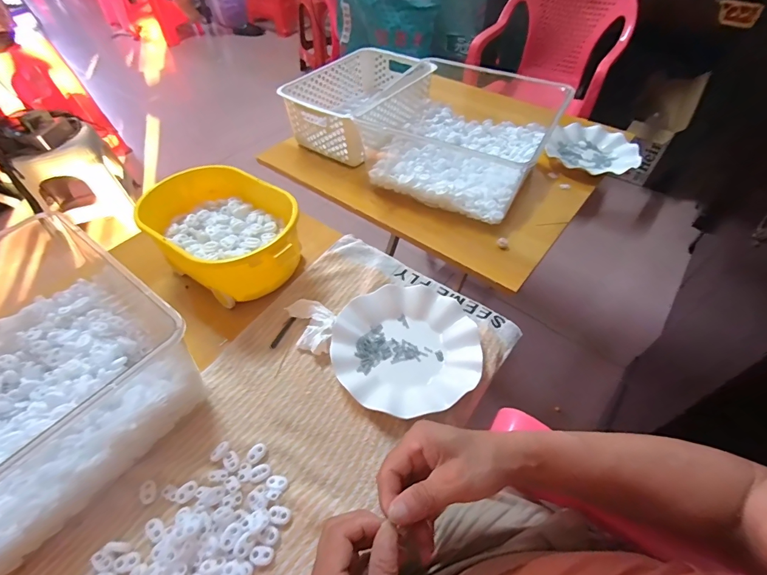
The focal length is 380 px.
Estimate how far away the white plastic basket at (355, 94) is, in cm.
82.2
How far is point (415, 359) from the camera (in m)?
0.464
